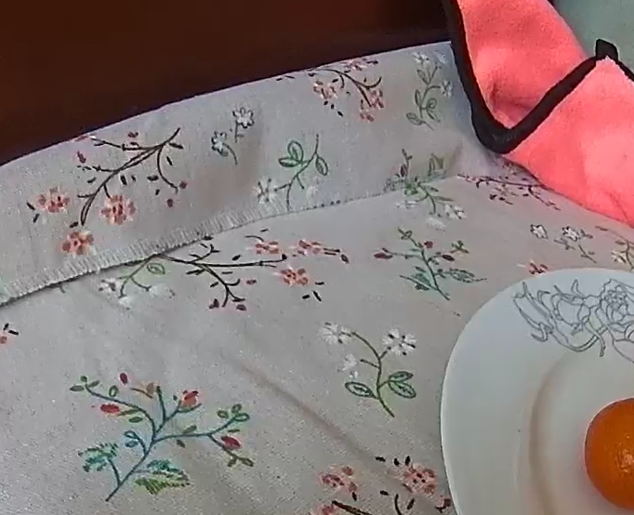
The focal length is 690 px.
In three-dimensional space, how far apart are pixel [234, 484] and pixel [594, 259], in millimetres? Reply in plain English.
=> It comes to 208 mm.
What's the depth to pixel [118, 373], in millimetres? Reply in plain English.
=> I'd say 208 mm.
the depth at pixel [231, 51], in millimetres? Reply in plain English.
=> Pixel [231, 51] sits about 293 mm away.
